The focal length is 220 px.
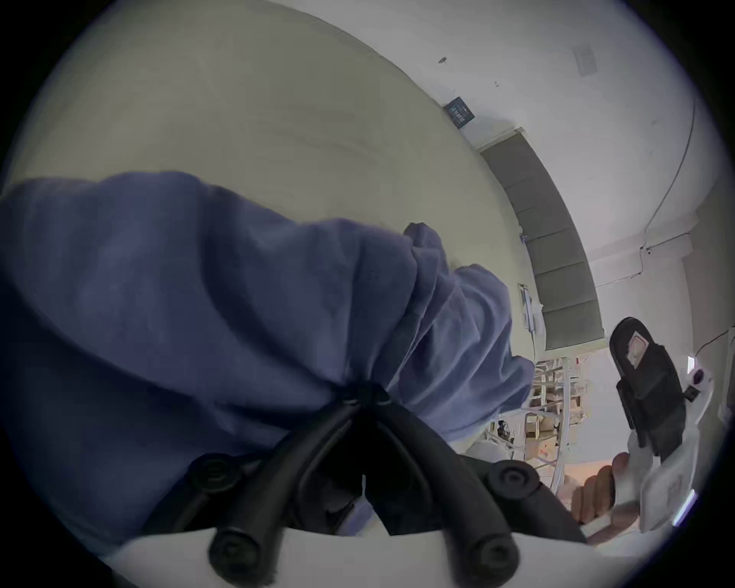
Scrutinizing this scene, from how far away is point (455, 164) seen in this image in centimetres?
40.2

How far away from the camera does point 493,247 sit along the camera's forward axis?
0.409 m

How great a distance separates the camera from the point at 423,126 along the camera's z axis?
1.127ft

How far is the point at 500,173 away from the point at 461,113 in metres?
0.384

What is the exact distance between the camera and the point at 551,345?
67.2cm

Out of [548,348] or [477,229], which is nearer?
[477,229]

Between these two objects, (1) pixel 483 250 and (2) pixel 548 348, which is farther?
(2) pixel 548 348

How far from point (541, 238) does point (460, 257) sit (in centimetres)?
82.7

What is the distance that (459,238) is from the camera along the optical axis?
27.5 cm

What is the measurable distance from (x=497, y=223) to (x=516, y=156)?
2.387ft

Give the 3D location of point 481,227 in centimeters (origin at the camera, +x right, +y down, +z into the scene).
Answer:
(22.0, -13.1, 37.5)

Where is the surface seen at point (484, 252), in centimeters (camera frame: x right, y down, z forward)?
(20.5, -7.5, 34.4)

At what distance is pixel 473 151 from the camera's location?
79.5 cm

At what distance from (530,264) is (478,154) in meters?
0.663

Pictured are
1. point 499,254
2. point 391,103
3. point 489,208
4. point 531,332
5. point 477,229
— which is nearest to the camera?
point 391,103

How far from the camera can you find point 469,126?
2.902 ft

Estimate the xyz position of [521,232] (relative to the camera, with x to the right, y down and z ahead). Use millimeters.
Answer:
(682, -274, 782)

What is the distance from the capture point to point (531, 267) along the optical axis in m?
0.743

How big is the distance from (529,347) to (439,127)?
69.6 centimetres

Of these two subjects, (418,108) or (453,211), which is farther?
(418,108)

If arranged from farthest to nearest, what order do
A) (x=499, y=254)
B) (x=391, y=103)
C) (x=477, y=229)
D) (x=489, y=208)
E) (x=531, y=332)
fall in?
1. (x=531, y=332)
2. (x=489, y=208)
3. (x=499, y=254)
4. (x=477, y=229)
5. (x=391, y=103)

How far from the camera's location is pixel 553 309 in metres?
0.683

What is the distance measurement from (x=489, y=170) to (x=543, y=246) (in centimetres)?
47.4
